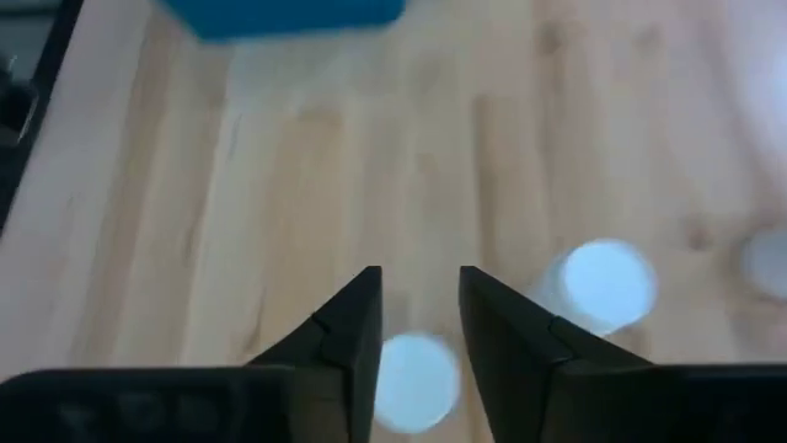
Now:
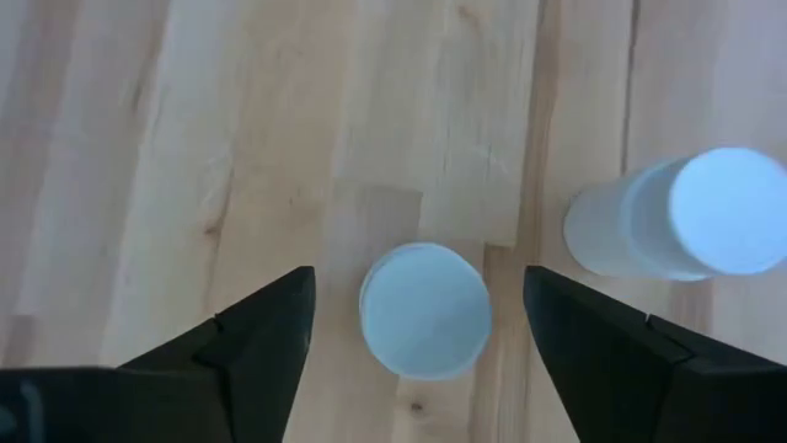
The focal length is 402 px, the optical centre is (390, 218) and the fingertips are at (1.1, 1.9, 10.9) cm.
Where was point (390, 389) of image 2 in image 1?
out of view
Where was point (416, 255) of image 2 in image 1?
[407, 345]
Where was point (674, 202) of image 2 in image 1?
[568, 280]
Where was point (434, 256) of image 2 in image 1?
[419, 346]
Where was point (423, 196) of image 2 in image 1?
[410, 296]
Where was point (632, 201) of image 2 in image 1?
[549, 280]
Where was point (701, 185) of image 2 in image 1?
[586, 268]
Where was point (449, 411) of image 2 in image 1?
out of view
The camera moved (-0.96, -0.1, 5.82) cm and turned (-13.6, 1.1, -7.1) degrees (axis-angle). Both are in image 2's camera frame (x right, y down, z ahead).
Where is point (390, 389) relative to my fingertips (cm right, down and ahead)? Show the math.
In image 1: out of view, so can't triangulate
Estimated depth ≈ 17.6 cm
Right of the camera = (x - centre x) * depth / focal length = (390 - 390) * 17.6 / 402 = 0.0 cm
Down from the camera = (y - centre y) * depth / focal length = (389 - 218) * 17.6 / 402 = 7.5 cm
From the fingertips = (right, down, depth) - fingertips = (0.0, 7.5, 17.6) - (1.1, 1.9, 10.9) = (-1.1, 5.6, 6.7) cm
Between the fingers? no
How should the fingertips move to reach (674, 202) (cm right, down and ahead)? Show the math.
In image 1: (568, 280)
Lens distortion: small
Without the rotation = (568, 280) rotated by (13.6, -1.1, 7.1) degrees = (553, 205)
Parallax in x = 553 - 674 = -121 px
Pixels from centre = 553 - 390 = 163 px
Depth = (focal length * move right - pixels from centre * move ahead) / parallax = (402 * (-0.96) - 163 * 5.82) / (-121) = (-385.92 - 948.66) / (-121) = -1334.58 / (-121) = 11.0 cm
Right of the camera ≈ 7.9 cm
Down from the camera ≈ -0.5 cm
From the fingertips = (right, down, depth) - fingertips = (7.9, -0.5, 11.0) - (1.1, 1.9, 10.9) = (6.8, -2.4, 0.1) cm
Between the fingers? no
